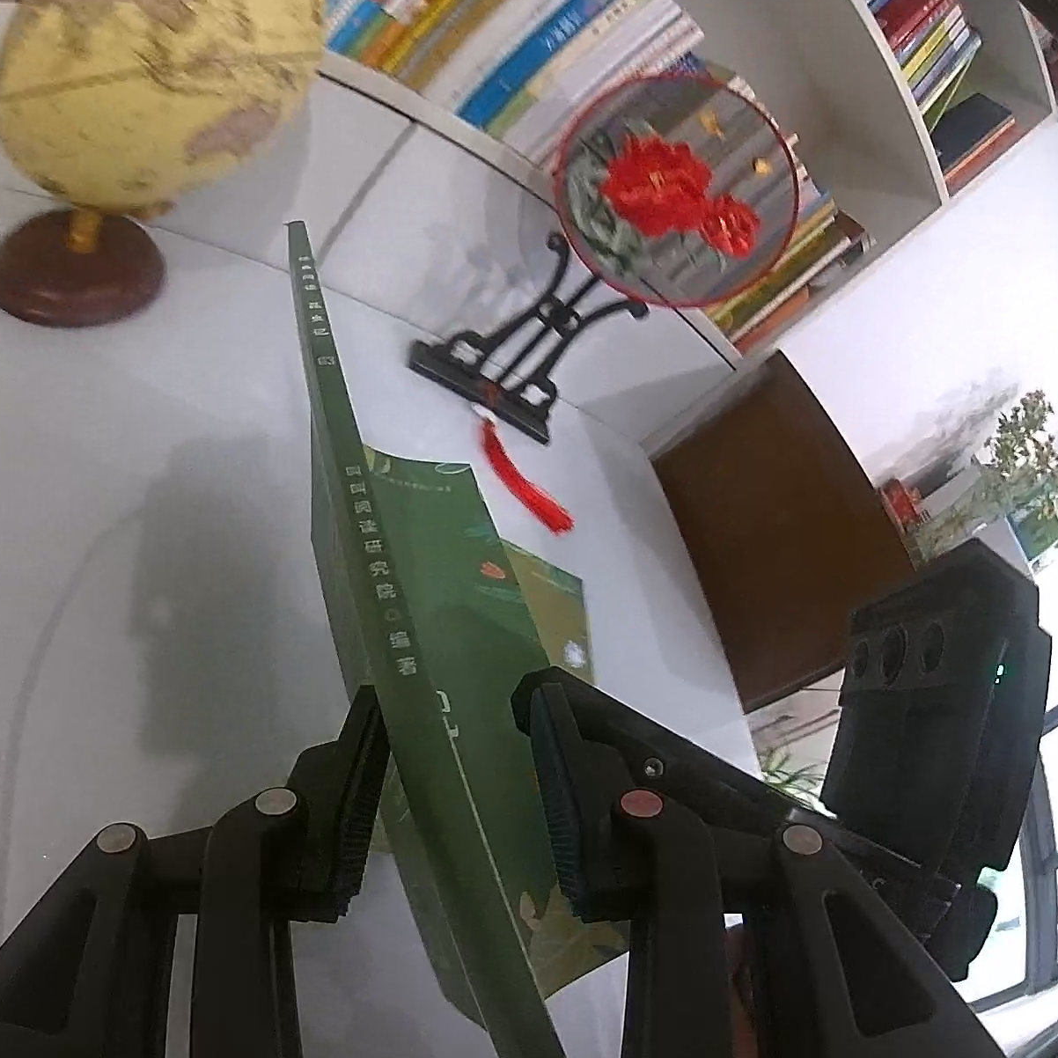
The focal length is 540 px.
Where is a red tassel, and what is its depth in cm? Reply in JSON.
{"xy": [541, 503], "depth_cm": 44.7}
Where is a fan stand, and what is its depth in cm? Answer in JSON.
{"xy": [458, 361], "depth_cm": 45.6}
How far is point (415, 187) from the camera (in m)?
0.365
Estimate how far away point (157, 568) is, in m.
0.224
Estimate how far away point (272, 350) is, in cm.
34.7
